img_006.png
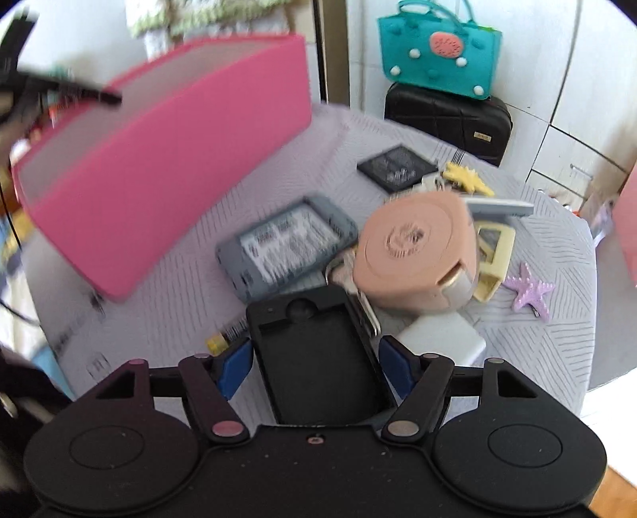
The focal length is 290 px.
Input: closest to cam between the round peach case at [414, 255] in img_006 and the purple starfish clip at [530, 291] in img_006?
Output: the round peach case
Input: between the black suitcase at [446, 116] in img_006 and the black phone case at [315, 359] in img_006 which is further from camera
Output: the black suitcase
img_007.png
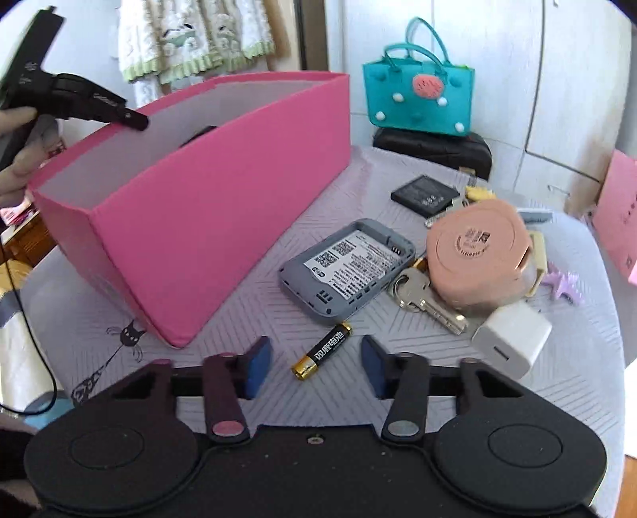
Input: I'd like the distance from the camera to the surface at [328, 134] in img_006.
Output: 11.7 inches
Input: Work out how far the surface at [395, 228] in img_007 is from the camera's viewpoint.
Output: 10.0 inches
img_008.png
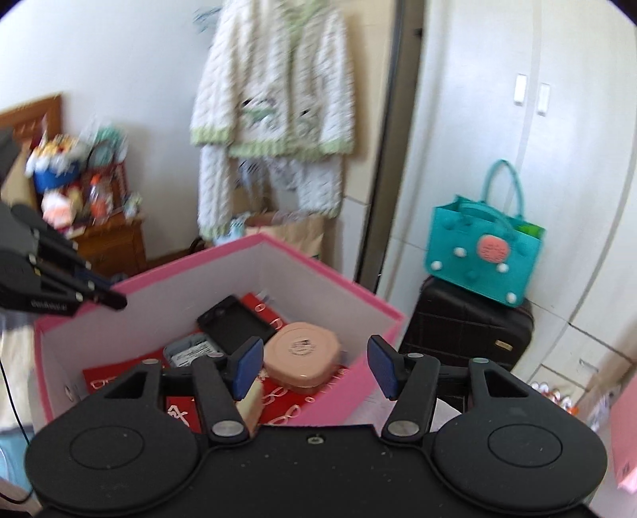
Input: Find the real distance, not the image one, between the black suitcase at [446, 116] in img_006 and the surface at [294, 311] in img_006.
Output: 28.3 inches
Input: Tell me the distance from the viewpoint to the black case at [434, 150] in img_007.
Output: 27.9 inches
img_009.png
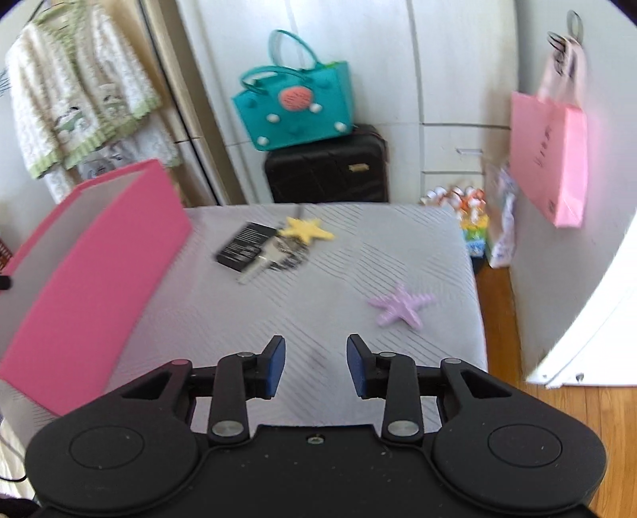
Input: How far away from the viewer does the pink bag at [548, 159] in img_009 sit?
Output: 18.7 inches
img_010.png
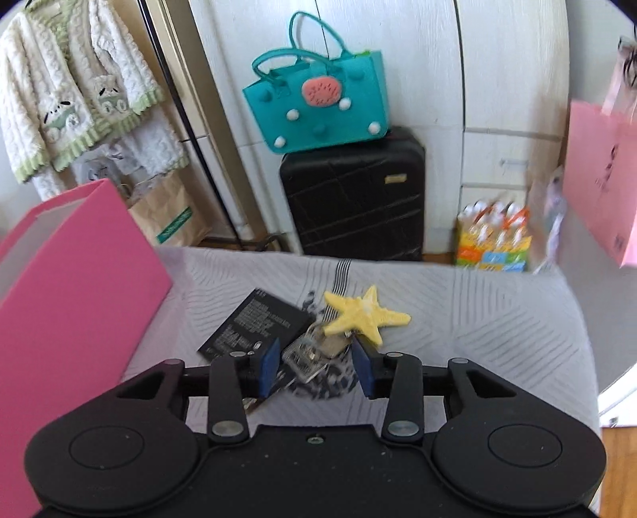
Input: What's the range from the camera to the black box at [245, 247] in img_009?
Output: 12.0 inches
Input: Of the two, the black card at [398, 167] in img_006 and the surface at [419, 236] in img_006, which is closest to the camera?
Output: the surface at [419, 236] in img_006
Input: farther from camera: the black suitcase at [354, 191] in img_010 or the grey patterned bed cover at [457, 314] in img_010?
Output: the black suitcase
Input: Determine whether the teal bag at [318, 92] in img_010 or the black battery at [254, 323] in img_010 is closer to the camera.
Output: the black battery
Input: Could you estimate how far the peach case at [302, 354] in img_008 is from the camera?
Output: 11.4 inches
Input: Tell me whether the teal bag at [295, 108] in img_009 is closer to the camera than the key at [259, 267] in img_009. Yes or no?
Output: no
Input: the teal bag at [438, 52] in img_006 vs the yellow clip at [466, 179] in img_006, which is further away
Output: the teal bag
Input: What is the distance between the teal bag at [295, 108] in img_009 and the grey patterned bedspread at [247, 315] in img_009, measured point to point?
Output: 25.5 inches
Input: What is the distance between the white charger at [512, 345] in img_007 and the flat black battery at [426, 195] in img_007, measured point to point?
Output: 7.1 inches
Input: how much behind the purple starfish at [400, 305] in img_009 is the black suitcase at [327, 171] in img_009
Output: 22.2 inches
